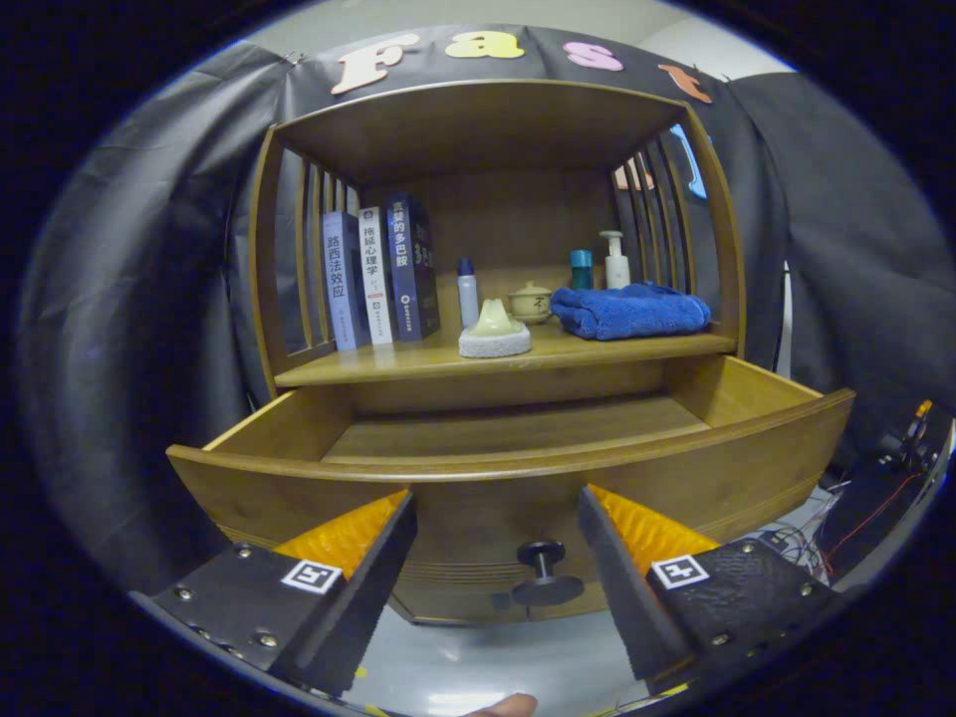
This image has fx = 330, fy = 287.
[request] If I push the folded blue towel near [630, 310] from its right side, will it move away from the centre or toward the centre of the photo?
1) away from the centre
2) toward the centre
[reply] 2)
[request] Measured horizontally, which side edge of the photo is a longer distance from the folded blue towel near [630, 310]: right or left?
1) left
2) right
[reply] 1)
